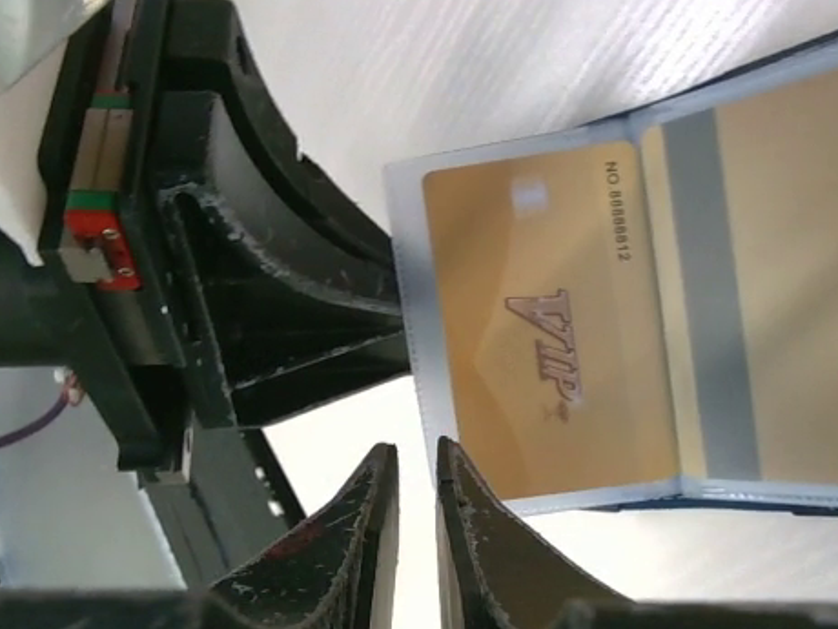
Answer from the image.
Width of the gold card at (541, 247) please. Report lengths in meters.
0.054 meters
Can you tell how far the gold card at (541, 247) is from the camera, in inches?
7.2 inches
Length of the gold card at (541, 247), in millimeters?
85 millimeters
